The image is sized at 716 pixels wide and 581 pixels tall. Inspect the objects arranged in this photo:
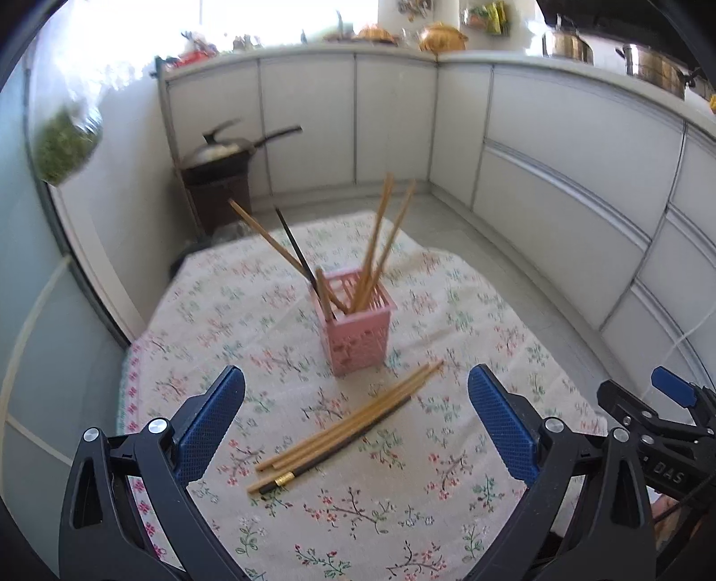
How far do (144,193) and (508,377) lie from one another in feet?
3.337

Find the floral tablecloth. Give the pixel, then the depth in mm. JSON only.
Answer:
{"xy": [403, 505], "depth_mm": 207}

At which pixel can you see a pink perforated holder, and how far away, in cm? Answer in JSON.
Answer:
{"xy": [356, 324], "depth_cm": 27.0}

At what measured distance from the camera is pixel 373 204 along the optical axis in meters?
1.293

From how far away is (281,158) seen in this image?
42.68 inches

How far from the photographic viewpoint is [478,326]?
1.248ft

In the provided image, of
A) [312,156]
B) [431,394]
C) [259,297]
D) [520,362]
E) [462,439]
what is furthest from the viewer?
[312,156]

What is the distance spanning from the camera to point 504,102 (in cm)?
69.3

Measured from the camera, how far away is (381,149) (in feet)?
3.882

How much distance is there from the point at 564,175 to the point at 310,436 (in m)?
0.879

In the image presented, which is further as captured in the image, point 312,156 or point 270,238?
point 312,156

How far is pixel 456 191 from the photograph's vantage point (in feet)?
3.778

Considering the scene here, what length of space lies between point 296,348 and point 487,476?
0.283 metres

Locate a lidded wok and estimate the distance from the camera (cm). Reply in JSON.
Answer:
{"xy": [233, 148], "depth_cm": 77.9}

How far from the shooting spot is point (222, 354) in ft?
1.119

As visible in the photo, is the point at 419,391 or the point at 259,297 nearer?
the point at 419,391

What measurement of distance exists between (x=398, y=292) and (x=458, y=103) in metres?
1.018

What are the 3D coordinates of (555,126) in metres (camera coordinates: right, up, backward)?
(0.580, 0.488, -0.542)

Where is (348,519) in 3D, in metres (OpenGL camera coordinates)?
(-0.009, -0.217, -0.198)

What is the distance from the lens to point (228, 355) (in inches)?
13.37
